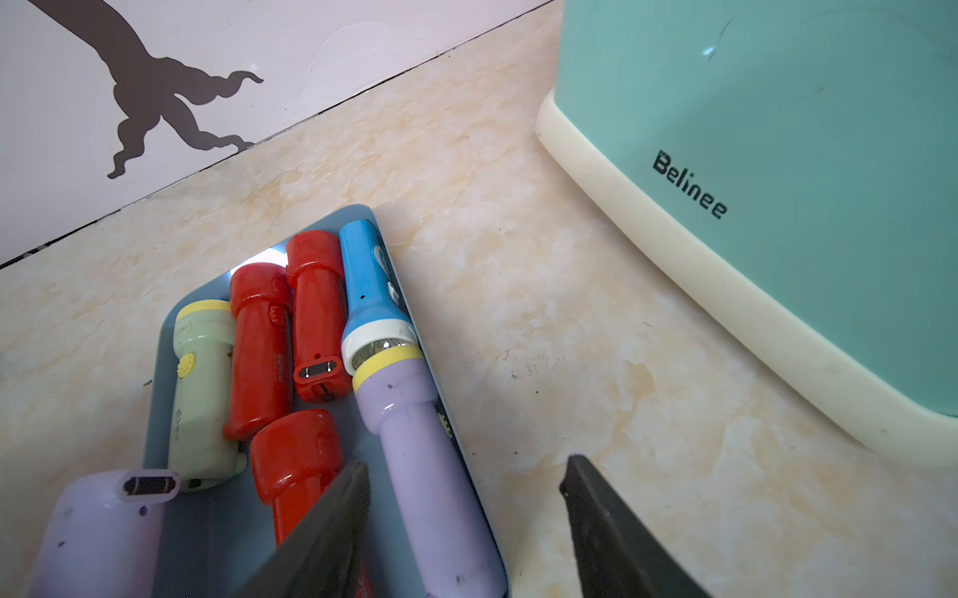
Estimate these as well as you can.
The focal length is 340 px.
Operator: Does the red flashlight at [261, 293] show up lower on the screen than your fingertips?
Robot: No
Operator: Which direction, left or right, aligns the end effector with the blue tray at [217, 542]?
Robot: Left
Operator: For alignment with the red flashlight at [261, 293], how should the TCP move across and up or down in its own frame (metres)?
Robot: 0.16 metres left, then 0.03 metres down
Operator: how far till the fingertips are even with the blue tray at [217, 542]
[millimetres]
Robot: 60 millimetres
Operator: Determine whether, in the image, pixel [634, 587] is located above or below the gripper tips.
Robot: Below
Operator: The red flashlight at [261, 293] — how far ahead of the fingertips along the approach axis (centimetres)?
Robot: 17 centimetres
